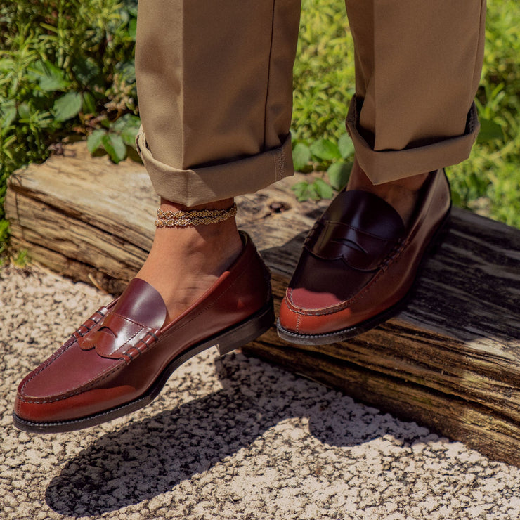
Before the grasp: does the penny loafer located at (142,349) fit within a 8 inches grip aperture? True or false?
True
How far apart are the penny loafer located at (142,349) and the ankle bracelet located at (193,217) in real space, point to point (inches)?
Approx. 5.3 inches
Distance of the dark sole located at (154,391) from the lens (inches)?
Approx. 36.1 inches
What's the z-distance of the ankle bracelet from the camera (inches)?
Approx. 35.9 inches
